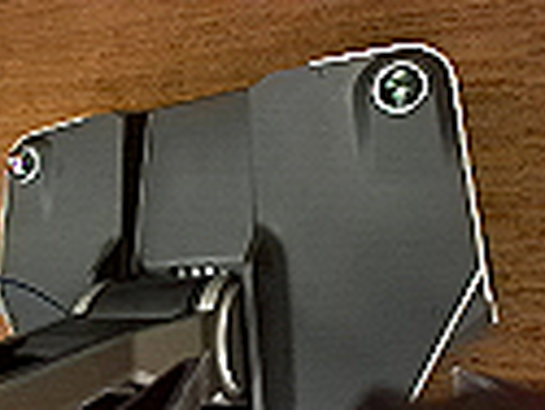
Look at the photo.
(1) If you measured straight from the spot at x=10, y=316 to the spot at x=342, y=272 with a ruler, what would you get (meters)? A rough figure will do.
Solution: Estimated: 0.48 m.
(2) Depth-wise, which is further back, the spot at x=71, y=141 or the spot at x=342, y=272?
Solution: The spot at x=71, y=141 is the more distant one.
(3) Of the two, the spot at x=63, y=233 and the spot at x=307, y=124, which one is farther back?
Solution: The spot at x=63, y=233, it's more distant.
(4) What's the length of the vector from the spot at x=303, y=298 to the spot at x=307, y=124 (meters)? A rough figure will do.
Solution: Close to 0.20 m.
